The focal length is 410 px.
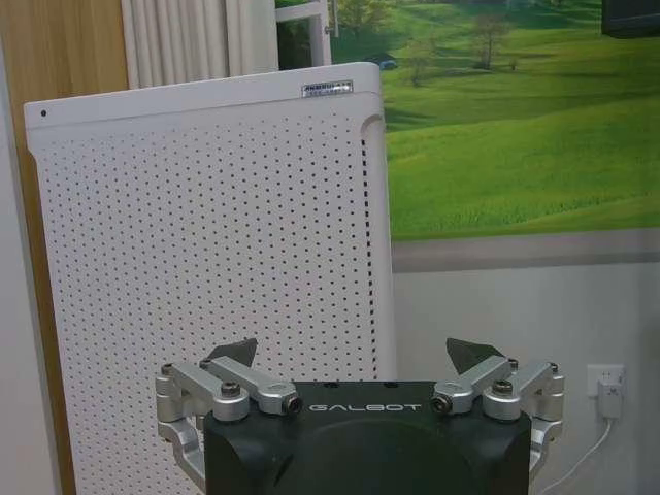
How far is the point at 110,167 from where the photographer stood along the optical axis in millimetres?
614

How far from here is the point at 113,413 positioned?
0.662 metres

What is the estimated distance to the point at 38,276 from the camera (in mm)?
710

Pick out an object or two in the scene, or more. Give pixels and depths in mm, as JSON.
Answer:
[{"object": "meadow mural", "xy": [515, 125], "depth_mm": 998}, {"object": "white perforated appliance", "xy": [217, 267], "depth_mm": 602}]

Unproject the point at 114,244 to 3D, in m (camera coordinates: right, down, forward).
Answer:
(-0.334, -0.013, 0.627)

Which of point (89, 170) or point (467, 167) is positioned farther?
point (467, 167)

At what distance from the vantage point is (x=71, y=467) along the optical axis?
745mm

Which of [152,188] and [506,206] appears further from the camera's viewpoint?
[506,206]

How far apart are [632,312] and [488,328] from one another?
34.5 cm

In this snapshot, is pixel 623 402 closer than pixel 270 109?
No

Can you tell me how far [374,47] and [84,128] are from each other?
0.726m

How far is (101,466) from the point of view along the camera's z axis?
0.680m

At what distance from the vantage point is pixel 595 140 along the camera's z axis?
97.1 cm

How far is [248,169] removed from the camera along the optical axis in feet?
1.901

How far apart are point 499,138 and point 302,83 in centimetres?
64.6

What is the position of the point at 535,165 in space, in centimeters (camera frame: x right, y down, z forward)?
(50.6, -21.7, 100.0)

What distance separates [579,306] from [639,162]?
37.3cm

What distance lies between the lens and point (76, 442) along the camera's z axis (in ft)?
2.244
